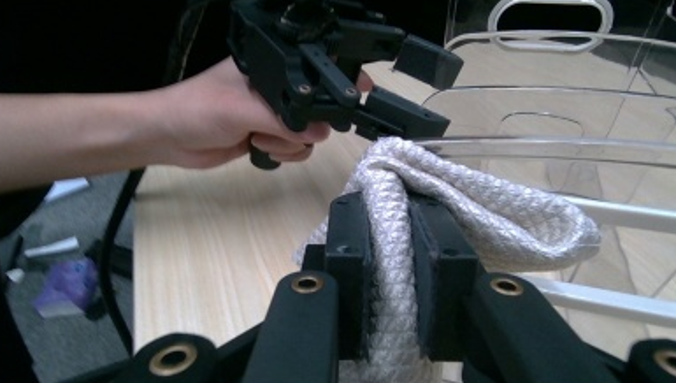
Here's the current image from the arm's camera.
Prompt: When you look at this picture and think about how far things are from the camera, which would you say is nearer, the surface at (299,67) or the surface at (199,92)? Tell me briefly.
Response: It looks like the surface at (299,67) is nearer.

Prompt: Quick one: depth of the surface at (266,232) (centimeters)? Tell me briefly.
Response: Looks like 28.2 cm.

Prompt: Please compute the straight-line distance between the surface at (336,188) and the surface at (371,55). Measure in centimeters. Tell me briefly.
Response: They're about 11.8 cm apart.

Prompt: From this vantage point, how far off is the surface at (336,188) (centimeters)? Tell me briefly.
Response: 31.8 cm from the camera.

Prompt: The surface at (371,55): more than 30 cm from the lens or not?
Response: No.

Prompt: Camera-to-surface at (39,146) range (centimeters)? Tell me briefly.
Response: Its depth is about 24.2 cm.

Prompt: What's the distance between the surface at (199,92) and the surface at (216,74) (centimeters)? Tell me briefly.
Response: Looks like 1.4 cm.

